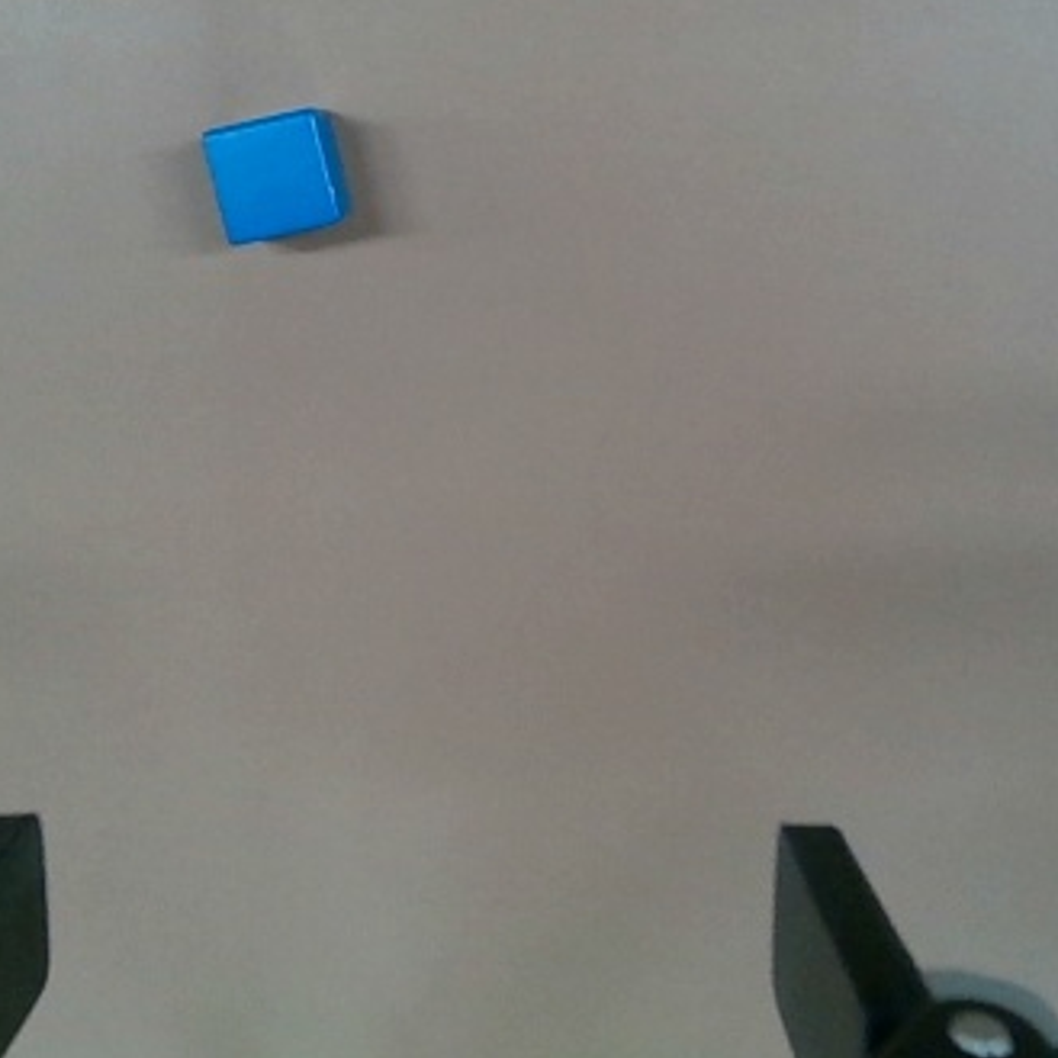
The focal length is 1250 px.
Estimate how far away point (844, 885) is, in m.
0.13
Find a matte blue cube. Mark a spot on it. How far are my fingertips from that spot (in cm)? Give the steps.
Where the fingertips would meet: at (424, 854), depth ≈ 16.4 cm
Matte blue cube: at (281, 184), depth ≈ 52.8 cm
Ahead = object depth - fingertip depth = 52.8 - 16.4 = 36.4 cm
Right of the fingertips ≈ -8.5 cm
Down from the fingertips ≈ -15.1 cm
Distance = √(ahead² + right² + down²) = √(36.4² + (-8.5)² + (-15.1)²) = 40.3 cm
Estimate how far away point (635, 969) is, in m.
0.66
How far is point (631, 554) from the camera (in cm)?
61.2
